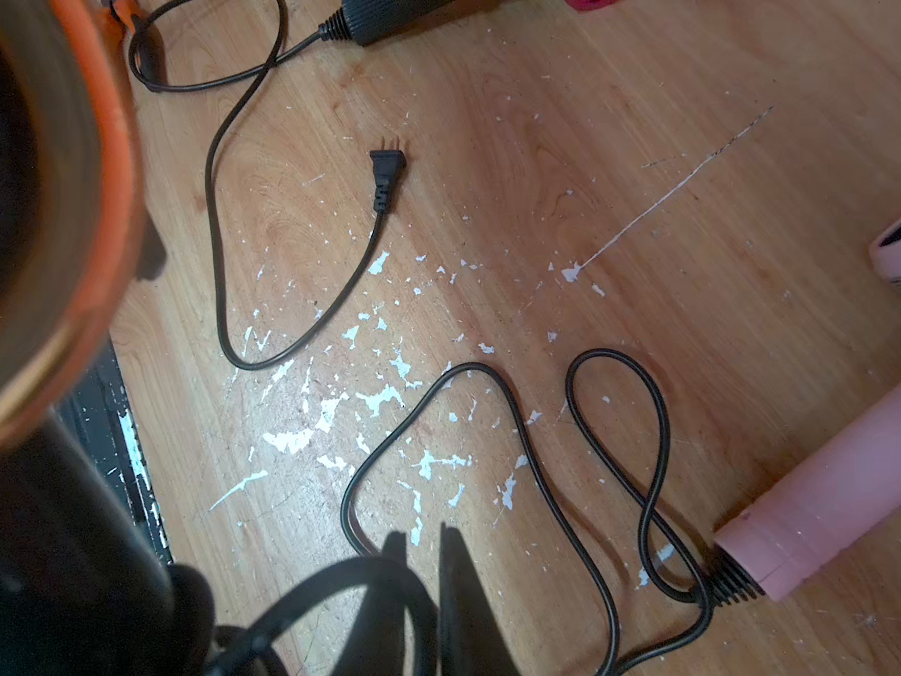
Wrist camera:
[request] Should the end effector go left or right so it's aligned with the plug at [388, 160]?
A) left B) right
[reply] A)
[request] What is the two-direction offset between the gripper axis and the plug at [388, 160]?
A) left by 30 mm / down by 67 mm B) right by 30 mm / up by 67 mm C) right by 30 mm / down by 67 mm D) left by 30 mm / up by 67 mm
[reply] D)
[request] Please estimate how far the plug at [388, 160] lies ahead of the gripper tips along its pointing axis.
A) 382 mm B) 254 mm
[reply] B)
